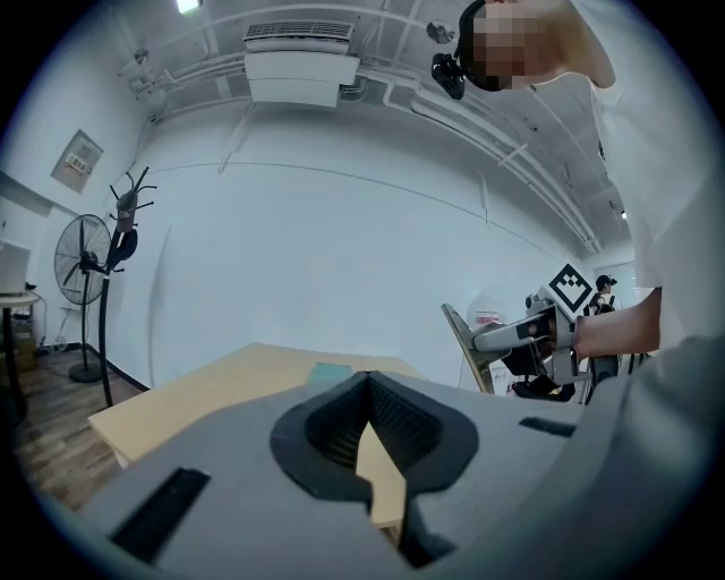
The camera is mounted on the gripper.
camera to the point at 424,367 distance pls
Roughly is fine. Say it as you would aloud.
=> Four feet
camera to the point at 412,341 distance pls
Roughly is fine. Say it as you would aloud.
=> Four feet
camera to the point at 520,263 distance pls
Roughly is fine. Say it as you would aloud.
=> Five feet
camera to the point at 301,259 distance pls
Roughly is fine. Say it as you would aloud.
=> Four feet
